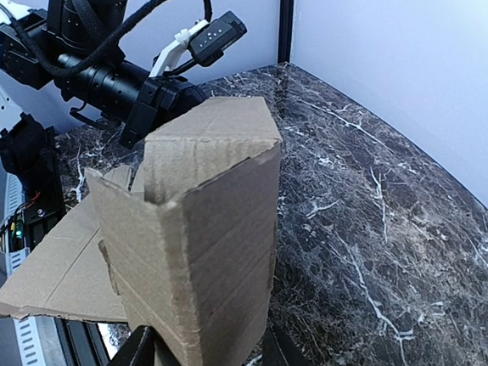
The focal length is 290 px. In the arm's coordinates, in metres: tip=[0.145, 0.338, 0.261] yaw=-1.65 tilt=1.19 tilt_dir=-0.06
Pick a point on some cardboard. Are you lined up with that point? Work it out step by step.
Cardboard: at (185, 252)
Spot straight below the gripper: (209, 339)
Offset right in the image ~ -0.003 m
Offset up in the image ~ 0.008 m
Image right, in the arm's axes = (cos(yaw), sin(yaw)) = (cos(-1.65), sin(-1.65)) = (-0.079, -0.997)
Image up, in the arm's axes = (-sin(yaw), cos(yaw)) = (0.997, -0.079)
Move = offset right * image right + offset up * image up = -0.003 * (-0.079, -0.997) + 0.008 * (0.997, -0.079) = (0.008, 0.002) m
New position = tip + move = (0.145, 0.338) + (0.008, 0.002) = (0.153, 0.340) m
Distance to move = sqrt(0.008**2 + 0.002**2) = 0.008 m
Lined up (within 0.02 m)? 0.008 < 0.02, so yes
